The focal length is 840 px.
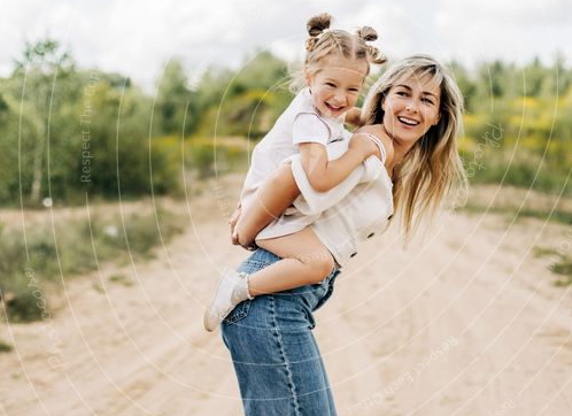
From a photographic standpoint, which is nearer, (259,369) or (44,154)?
(259,369)

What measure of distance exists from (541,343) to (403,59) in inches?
162

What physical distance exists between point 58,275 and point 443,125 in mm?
5665

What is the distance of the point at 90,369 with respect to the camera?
586 centimetres

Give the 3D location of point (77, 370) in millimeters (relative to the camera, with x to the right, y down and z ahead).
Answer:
(-1422, 1108, 5825)

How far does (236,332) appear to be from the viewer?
8.04 ft

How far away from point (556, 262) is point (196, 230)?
4.26 meters

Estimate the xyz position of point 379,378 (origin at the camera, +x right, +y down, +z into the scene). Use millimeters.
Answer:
(627, 1139, 5617)

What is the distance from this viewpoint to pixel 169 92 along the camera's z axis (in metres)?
12.8

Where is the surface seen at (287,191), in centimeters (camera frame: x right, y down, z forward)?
(1, -5, 240)

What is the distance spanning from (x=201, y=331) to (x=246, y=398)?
4.25 metres

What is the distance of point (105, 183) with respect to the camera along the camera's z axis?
35.3 feet

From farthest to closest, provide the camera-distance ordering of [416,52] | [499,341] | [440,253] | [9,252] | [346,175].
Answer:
1. [440,253]
2. [9,252]
3. [499,341]
4. [416,52]
5. [346,175]

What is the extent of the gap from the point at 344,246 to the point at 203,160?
10.6 meters

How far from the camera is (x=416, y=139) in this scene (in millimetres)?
2706

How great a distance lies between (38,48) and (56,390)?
4554 mm

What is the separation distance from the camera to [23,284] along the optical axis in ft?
23.1

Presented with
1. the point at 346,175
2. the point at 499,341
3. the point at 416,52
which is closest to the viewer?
the point at 346,175

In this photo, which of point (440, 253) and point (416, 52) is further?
point (440, 253)

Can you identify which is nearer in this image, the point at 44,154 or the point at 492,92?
the point at 44,154

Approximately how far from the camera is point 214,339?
649 cm

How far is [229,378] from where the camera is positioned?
570cm

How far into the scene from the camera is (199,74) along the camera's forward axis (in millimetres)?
11079
